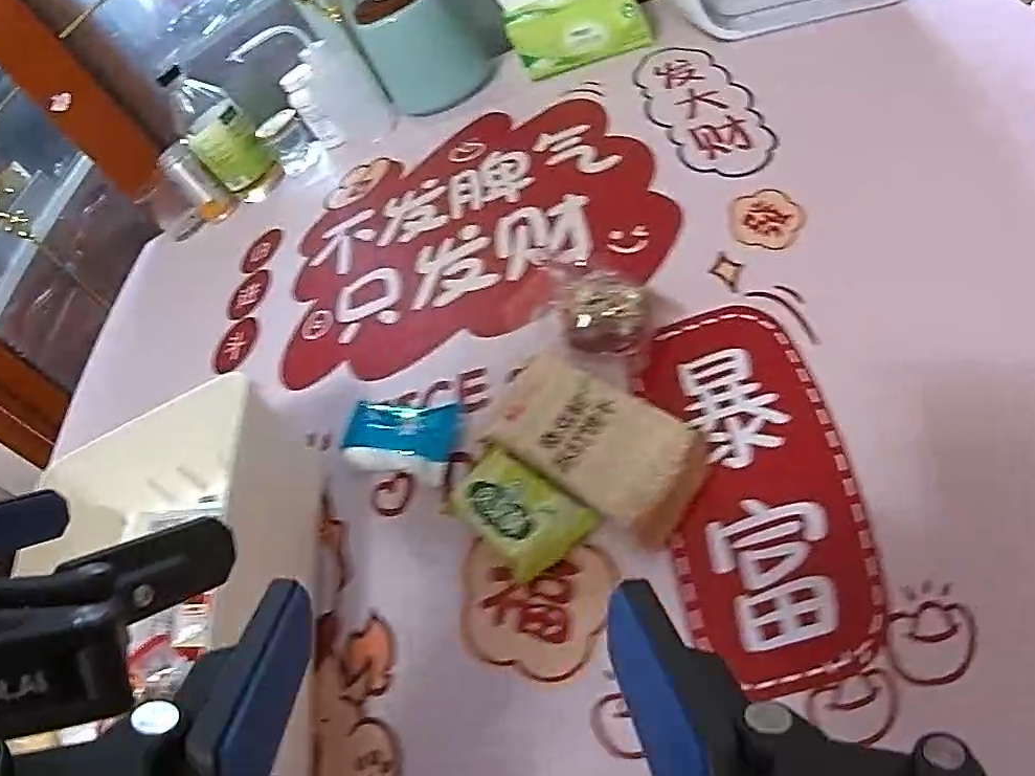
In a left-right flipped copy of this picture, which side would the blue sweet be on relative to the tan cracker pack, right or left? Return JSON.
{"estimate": "right"}
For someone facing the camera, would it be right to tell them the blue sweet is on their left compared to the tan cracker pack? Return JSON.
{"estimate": "no"}
